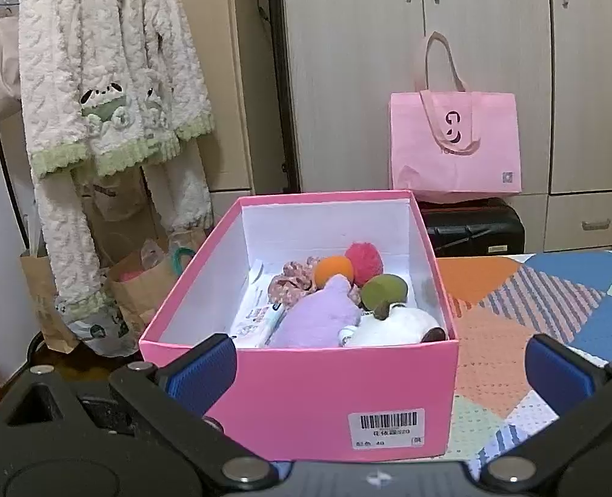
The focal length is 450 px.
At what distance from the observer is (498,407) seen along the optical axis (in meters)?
0.326

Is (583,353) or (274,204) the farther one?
(274,204)

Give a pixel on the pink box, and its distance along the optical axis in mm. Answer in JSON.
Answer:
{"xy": [305, 380], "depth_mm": 266}

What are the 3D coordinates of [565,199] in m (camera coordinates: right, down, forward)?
(0.740, -0.139, 1.142)

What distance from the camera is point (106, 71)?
85.7 cm

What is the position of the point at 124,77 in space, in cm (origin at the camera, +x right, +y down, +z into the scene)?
(-41.9, -37.4, 90.9)

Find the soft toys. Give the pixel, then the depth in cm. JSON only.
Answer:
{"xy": [347, 304], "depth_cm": 39.1}

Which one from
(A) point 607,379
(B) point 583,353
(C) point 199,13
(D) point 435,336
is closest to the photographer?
(A) point 607,379

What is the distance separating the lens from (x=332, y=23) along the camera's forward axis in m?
1.025

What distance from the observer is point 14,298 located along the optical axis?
129.2 cm

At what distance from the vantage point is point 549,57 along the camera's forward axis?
983mm

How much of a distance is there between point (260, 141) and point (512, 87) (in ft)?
2.452

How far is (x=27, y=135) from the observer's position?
0.745 meters

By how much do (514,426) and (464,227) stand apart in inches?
28.99

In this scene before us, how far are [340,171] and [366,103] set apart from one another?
0.190 meters

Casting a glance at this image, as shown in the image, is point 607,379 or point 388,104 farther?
point 388,104

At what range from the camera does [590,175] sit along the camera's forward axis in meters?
1.102

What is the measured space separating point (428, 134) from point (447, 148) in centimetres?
5.6

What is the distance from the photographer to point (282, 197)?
51.8 centimetres
